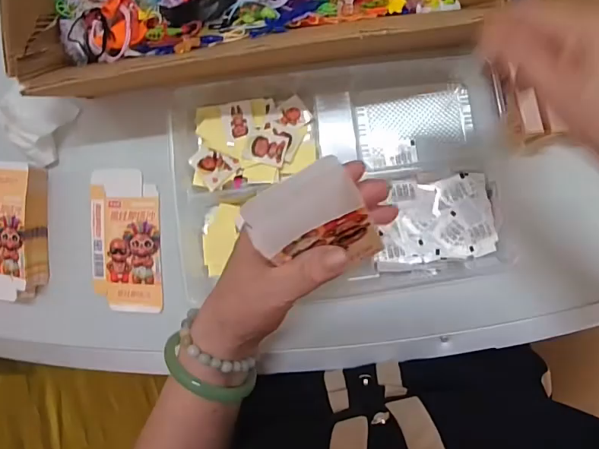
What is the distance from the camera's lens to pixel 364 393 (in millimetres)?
403

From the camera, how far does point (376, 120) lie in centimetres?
45.3

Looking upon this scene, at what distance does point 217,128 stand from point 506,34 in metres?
0.290

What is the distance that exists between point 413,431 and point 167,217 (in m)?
0.309

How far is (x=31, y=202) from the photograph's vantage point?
446 mm

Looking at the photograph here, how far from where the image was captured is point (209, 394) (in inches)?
13.58

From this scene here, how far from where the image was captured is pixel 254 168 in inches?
17.41

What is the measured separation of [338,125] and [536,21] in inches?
8.86

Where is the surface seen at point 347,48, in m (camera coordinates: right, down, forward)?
(0.034, -0.131, 0.332)

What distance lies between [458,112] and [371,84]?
0.096 metres

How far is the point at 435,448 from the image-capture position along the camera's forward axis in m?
0.281

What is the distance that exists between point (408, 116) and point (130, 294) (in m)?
0.345

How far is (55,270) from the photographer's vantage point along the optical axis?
18.94 inches

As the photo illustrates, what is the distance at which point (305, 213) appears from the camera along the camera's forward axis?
26.8 cm

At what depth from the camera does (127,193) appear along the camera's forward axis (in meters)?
0.473

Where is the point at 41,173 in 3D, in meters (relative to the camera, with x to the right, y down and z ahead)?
(-0.297, -0.045, 0.472)

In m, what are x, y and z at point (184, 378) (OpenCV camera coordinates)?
(-0.092, 0.121, 0.344)
